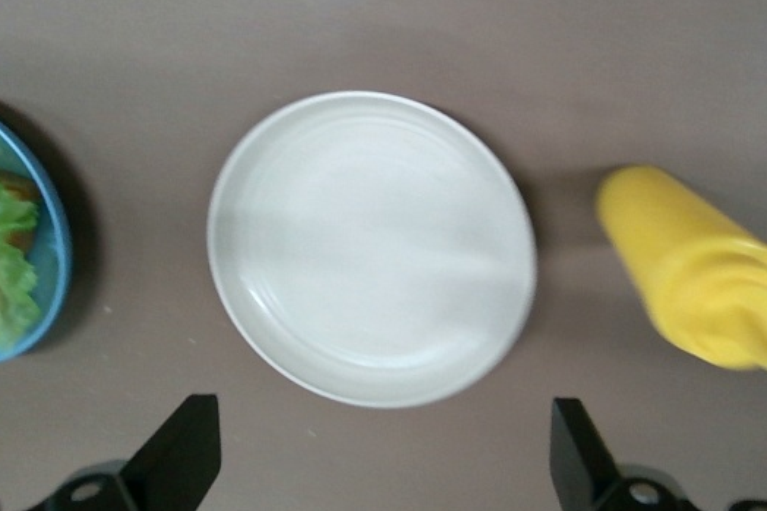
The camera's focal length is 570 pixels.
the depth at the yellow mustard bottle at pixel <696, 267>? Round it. 19 cm
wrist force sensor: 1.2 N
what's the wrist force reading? The wrist force sensor reads 1.2 N.
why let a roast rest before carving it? Resting lets the juices settle back into the meat so less runs out when you cut it.
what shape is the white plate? Round
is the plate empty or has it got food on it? Empty
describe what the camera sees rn A white plate sits on a grey-brown surface between a blue bowl with leafy green stuff in it and a yellow bottle, with two black gripper fingers at the bottom edge.
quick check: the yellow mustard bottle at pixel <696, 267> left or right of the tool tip right
